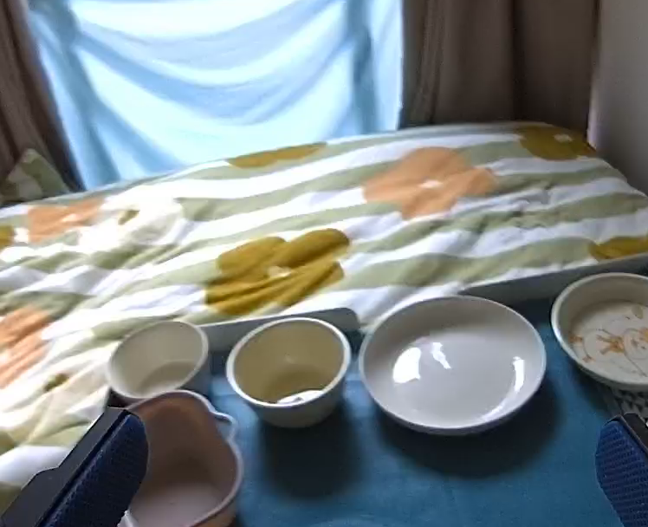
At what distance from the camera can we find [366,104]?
166.5 cm

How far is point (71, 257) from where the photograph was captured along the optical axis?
1116 millimetres

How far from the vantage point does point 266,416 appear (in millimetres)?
537

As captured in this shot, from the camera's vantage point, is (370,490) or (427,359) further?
(427,359)

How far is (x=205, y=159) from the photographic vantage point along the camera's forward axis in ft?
5.63

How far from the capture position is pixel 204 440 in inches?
19.91

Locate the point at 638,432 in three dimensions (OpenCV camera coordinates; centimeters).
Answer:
(6.7, 3.7, 9.6)

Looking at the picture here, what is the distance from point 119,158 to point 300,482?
1.47m

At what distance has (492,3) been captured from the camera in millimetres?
1312

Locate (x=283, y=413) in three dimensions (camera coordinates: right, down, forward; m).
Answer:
(-0.042, 0.151, 0.526)

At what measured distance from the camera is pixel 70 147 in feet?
5.35

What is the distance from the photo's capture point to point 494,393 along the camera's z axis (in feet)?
1.80

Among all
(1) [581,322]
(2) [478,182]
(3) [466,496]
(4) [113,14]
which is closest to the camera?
(3) [466,496]

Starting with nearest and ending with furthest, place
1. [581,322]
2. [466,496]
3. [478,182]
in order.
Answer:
1. [466,496]
2. [581,322]
3. [478,182]

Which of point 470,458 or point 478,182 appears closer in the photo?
point 470,458

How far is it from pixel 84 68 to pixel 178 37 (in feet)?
1.11

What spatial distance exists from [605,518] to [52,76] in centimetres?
185.1

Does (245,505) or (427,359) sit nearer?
(245,505)

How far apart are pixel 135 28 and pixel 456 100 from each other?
102.5cm

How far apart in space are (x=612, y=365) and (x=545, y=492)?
0.18m

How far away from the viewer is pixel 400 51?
1578 millimetres

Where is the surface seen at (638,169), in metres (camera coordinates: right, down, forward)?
(0.862, -0.264, 1.274)

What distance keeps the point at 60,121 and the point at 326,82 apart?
35.10 inches
